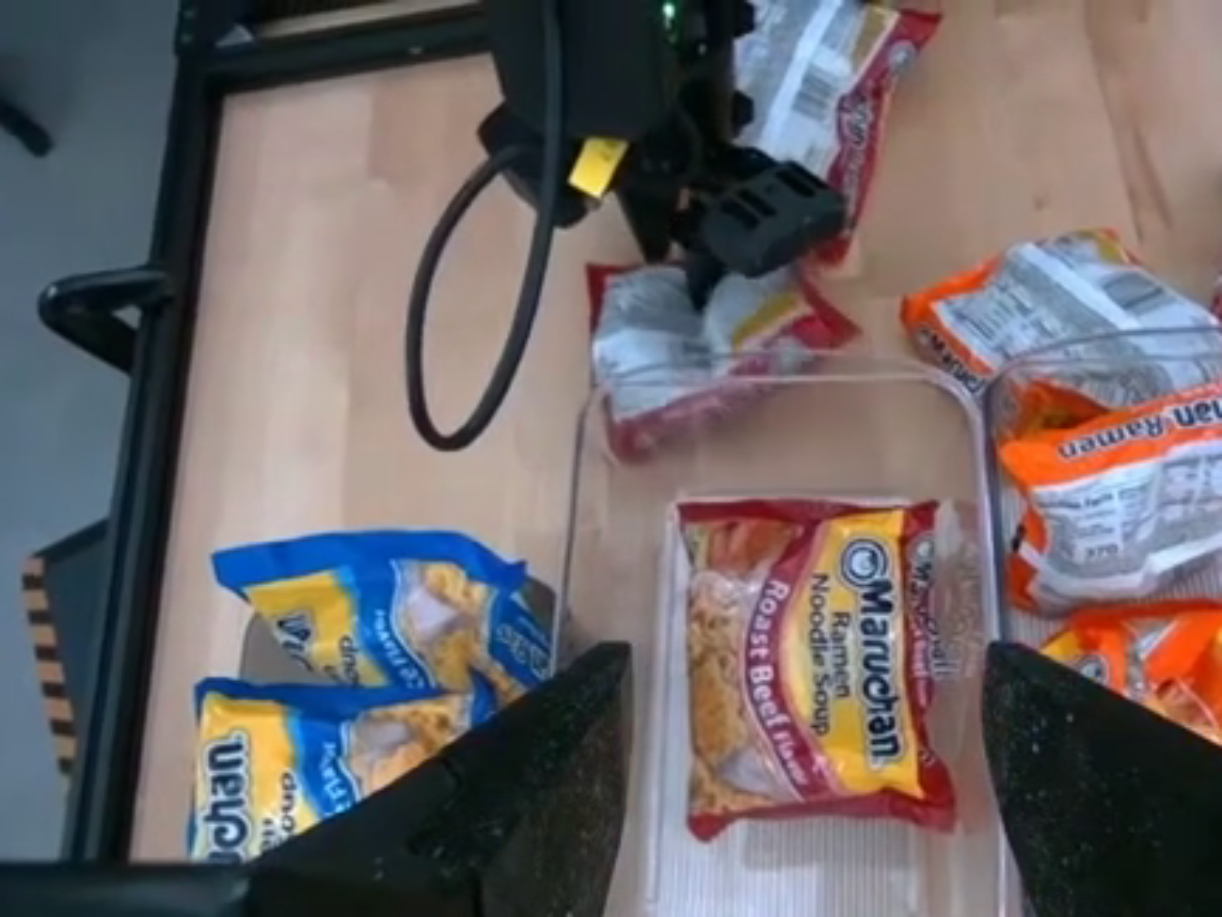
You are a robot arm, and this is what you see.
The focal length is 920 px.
For horizontal centring in the image, the red-and-silver Maruchan packet located at (828,52) has to move to the left.
In this photo, the way the blue packet located at (393,608) must go, left or right, to reach the red-and-silver Maruchan packet located at (828,52) is right.
Vertical direction of the blue packet located at (393,608) from the red-and-silver Maruchan packet located at (828,52) in the frame: down
